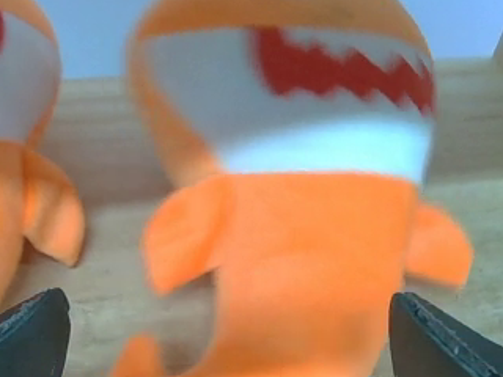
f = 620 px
Input: Compute the lateral displacement of the orange fish near column 280, row 68 from the center of the fingertips.
Output: Right: 0.013 m
